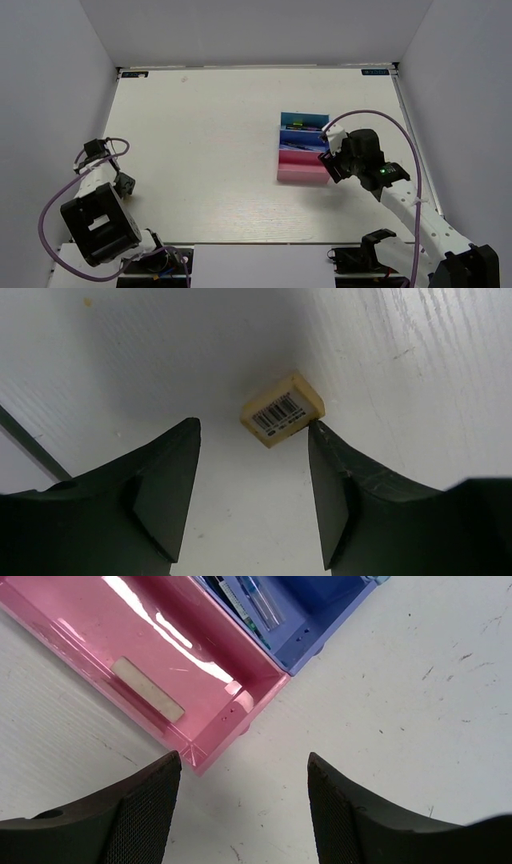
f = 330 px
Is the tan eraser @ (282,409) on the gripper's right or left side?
right
